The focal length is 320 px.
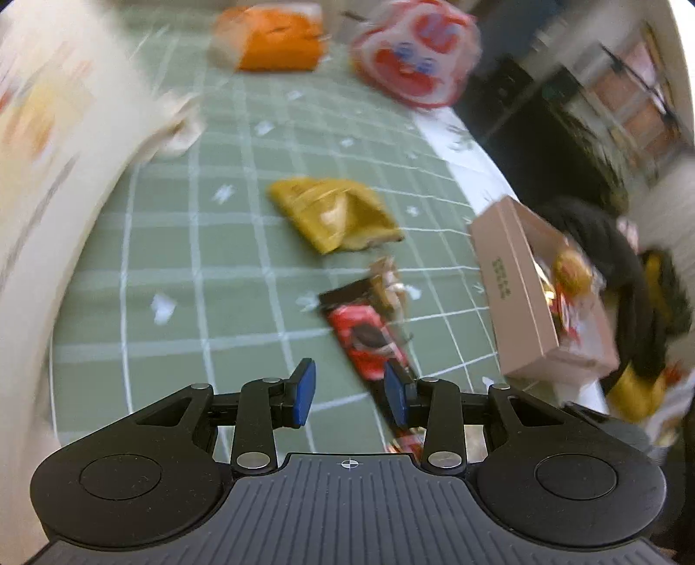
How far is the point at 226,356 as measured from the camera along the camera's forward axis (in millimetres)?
180

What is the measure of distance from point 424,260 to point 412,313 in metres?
0.067

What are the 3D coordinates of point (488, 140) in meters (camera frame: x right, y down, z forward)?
(1.076, -1.138, 2.160)

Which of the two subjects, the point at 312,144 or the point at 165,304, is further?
the point at 312,144

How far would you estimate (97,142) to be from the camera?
0.144 m

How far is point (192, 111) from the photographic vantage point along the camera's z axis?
0.858ft

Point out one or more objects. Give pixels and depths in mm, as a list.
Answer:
- yellow packet (336, 213): 243 mm
- chocolate bar (362, 334): 220 mm
- box (516, 286): 295 mm

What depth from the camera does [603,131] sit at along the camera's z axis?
1.627 metres

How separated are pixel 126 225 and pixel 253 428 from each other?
0.620 feet

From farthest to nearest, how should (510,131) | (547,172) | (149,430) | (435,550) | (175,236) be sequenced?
1. (510,131)
2. (547,172)
3. (175,236)
4. (149,430)
5. (435,550)

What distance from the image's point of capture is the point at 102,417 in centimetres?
12.6

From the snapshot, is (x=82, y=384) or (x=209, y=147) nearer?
(x=82, y=384)

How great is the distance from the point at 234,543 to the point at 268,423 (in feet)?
0.123

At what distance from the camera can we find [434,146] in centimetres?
46.9

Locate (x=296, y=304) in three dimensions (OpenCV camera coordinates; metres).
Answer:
(-0.035, 0.011, 0.220)

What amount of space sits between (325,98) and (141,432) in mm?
445

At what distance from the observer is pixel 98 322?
0.148 metres

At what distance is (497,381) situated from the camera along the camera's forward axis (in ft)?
0.905
